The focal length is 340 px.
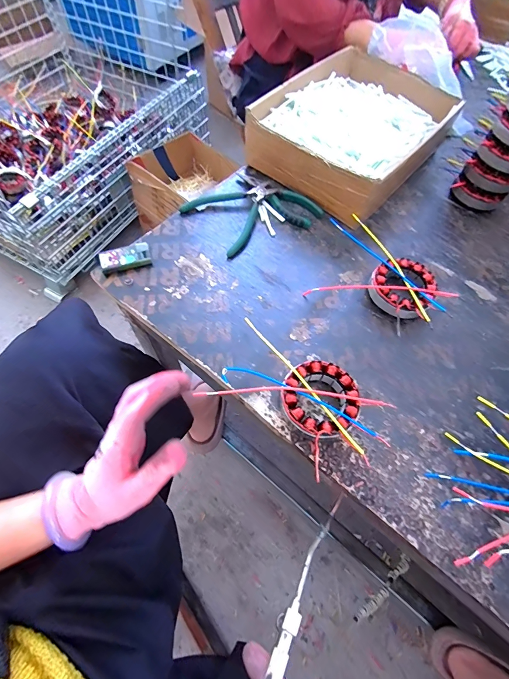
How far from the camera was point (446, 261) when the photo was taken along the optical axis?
52.5 centimetres

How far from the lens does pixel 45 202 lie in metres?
0.88

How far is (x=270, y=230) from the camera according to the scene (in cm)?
52.6

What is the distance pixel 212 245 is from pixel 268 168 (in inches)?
7.16

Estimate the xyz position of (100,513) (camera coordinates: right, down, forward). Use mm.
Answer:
(-136, 154, 302)

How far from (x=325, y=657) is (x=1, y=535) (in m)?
0.73

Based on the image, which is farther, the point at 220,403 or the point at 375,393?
the point at 220,403

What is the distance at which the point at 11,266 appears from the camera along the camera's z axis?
1.16m

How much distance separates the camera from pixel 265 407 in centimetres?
39.5

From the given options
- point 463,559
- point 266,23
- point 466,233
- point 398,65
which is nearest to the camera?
point 463,559

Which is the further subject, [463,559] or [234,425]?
[234,425]

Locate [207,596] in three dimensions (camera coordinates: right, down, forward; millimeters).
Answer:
(-103, 569, 755)

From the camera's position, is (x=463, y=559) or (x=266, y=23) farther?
(x=266, y=23)

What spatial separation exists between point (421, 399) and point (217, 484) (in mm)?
623

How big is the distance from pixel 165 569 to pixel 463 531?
34.8cm

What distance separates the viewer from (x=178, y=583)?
1.464ft

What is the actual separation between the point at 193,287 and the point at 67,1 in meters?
1.33

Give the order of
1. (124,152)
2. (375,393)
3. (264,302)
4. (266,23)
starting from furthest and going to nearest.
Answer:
(124,152), (266,23), (264,302), (375,393)

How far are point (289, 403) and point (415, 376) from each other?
0.17 meters

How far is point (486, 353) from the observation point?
1.467 ft

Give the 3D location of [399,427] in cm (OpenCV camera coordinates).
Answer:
(16.7, 10.2, 39.3)

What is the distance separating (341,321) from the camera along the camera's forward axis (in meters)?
0.46

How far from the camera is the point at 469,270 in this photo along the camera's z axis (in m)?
0.52
